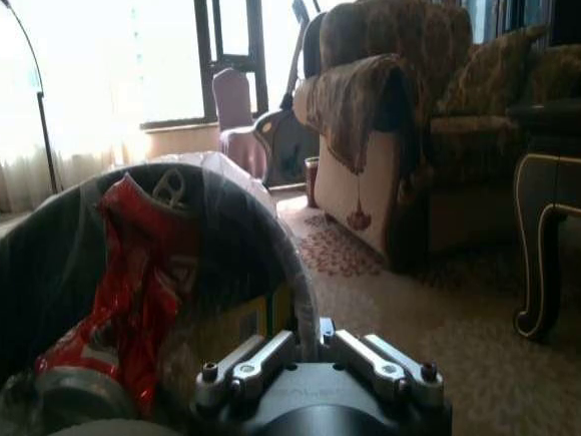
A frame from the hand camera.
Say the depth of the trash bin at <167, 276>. ~9.3 inches
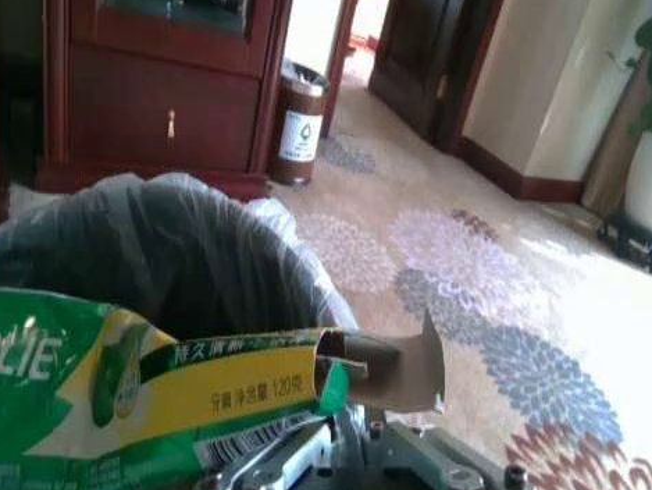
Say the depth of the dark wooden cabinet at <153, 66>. ~43.8 inches
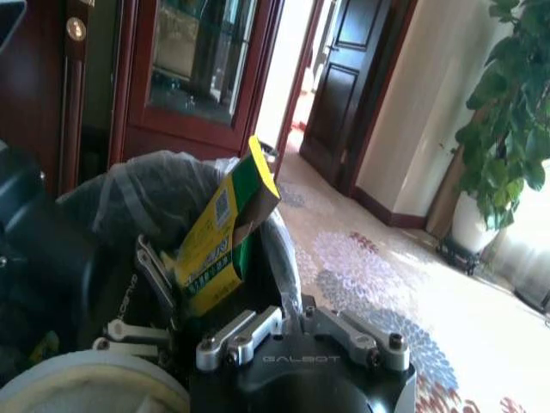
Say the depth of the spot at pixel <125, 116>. ~39.0 inches
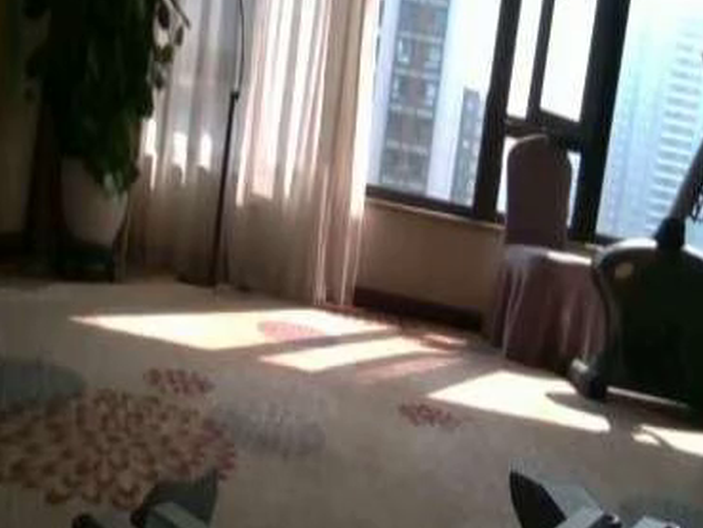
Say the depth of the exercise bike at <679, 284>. ~109.1 inches
